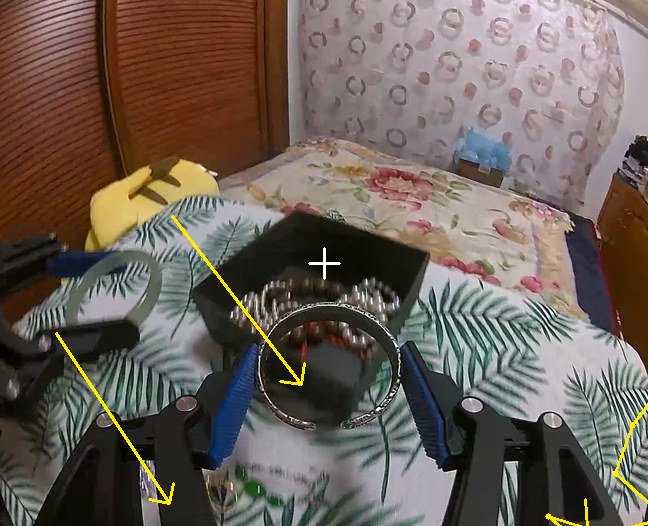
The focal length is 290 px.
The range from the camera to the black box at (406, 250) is 22.0 cm.
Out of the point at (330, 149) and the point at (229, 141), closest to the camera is the point at (229, 141).
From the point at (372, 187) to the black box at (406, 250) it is 90.2 cm.
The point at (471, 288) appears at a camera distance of 25.6 cm.
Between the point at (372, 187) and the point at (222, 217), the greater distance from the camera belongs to the point at (372, 187).
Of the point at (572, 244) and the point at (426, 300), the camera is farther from the point at (572, 244).
